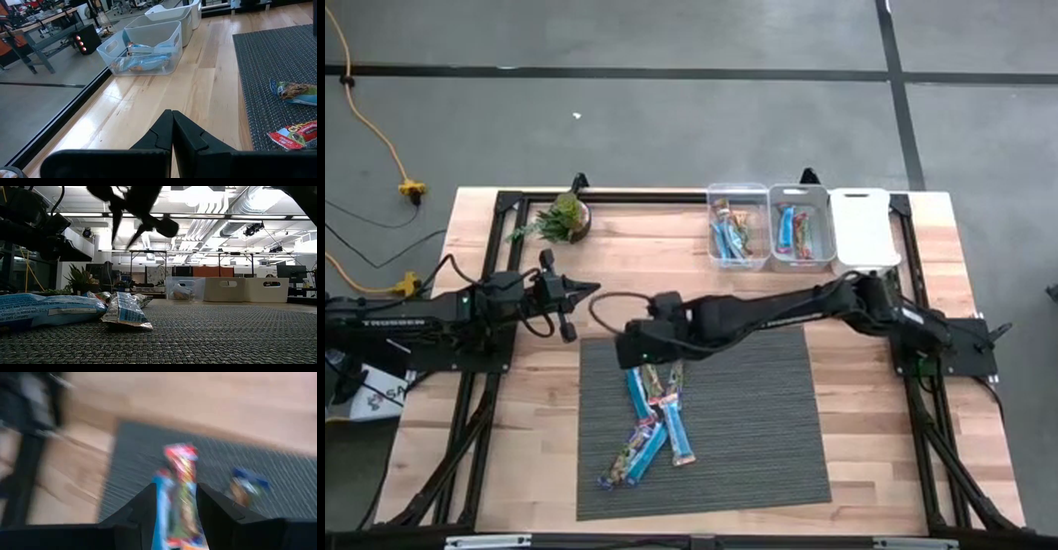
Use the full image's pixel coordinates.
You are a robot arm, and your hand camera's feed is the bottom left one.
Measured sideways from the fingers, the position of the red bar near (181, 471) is 1.6 centimeters to the right.
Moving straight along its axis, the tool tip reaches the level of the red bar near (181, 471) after 11.0 centimeters.
